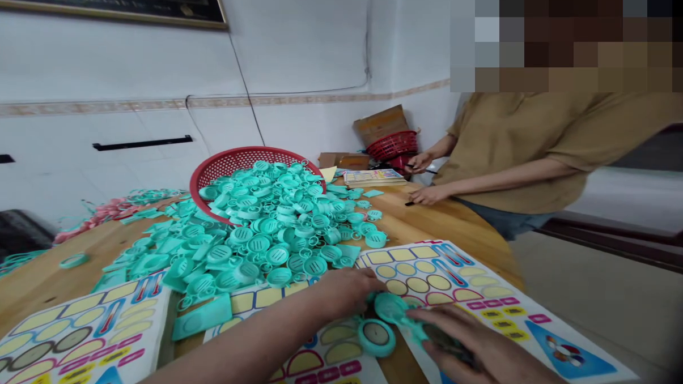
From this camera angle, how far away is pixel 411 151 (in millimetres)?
1850

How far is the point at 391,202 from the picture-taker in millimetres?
693

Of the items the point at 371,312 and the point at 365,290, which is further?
the point at 371,312

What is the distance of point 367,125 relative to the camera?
1.71 metres

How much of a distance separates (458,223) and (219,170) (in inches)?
29.95

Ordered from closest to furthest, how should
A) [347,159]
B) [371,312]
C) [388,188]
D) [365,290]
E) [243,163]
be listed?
[365,290] < [371,312] < [243,163] < [388,188] < [347,159]

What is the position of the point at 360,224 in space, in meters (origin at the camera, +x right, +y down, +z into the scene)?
(0.050, 0.119, 0.484)

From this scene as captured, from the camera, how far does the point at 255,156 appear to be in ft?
2.01

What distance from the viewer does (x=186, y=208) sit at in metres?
0.61

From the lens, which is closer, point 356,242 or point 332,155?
point 356,242

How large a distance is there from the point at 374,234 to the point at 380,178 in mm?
499

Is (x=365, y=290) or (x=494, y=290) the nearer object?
(x=365, y=290)

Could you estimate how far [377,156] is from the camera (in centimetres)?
190.4

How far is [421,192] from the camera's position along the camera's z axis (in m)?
0.60

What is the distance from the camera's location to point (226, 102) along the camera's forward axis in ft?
4.03

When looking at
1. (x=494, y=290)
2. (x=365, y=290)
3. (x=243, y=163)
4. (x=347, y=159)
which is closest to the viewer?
(x=365, y=290)

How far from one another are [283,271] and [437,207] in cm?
54.6

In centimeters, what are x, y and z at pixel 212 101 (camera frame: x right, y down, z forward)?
(-90.8, -85.0, 119.0)

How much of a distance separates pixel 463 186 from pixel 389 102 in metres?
2.02

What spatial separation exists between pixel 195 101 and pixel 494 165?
1.70 metres

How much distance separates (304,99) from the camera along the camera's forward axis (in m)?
1.55

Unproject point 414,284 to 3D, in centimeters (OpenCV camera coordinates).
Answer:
(12.9, 22.1, 32.4)

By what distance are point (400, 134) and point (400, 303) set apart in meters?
1.87
